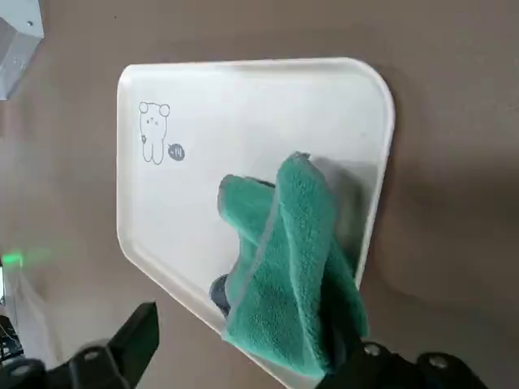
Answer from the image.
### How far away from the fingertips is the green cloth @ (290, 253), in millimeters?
40

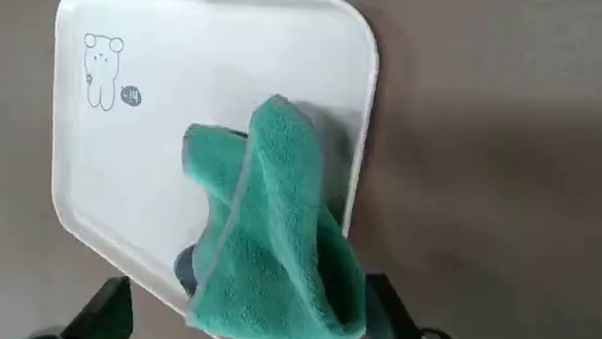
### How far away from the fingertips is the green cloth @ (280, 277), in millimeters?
34

